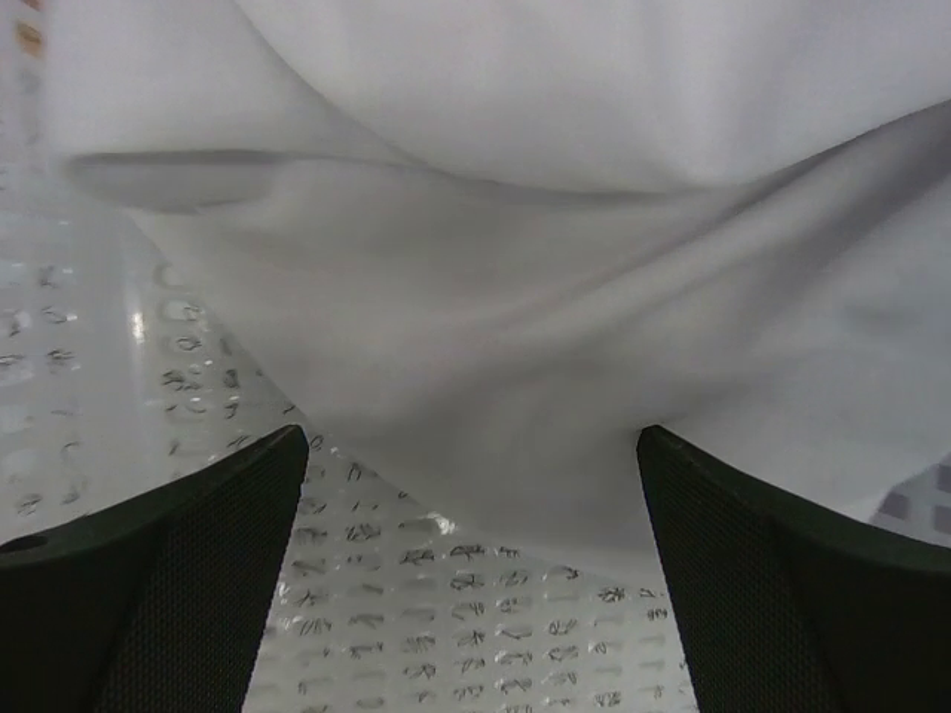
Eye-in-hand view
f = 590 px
1. How far is it from the fingertips to the white cloth seen at (x=510, y=233)? Roughly is fine. Don't use digits.
Five centimetres
